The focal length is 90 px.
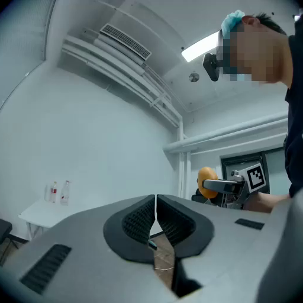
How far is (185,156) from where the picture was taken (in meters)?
2.085

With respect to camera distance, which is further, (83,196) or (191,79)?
(191,79)

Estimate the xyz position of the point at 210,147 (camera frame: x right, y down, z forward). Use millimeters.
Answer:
(1343, -88, 1809)

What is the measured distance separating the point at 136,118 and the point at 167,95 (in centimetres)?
86.3

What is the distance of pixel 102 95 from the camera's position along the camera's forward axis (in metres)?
1.350

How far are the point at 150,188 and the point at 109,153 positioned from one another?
1.023 m

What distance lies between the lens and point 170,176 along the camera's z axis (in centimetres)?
220.2

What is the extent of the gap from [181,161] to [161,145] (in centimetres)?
60.8

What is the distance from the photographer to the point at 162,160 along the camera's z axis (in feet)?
6.950

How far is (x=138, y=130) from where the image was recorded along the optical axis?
1.786 metres

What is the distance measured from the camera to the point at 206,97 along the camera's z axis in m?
1.943

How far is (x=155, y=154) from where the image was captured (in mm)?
1991

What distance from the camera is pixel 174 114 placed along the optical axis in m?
2.210

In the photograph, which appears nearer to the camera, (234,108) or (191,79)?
(191,79)

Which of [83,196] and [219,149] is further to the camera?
[219,149]

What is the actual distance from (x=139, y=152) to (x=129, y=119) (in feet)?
2.253

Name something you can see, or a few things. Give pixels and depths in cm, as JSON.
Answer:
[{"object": "potato", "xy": [204, 173], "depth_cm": 23.2}]

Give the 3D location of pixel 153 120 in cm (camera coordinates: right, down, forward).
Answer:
(4.9, -78.2, 217.2)
